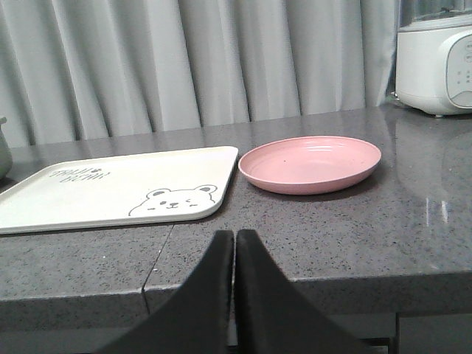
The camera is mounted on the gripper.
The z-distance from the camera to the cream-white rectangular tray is 555 mm.
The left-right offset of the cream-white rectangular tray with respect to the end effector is 94 mm left.
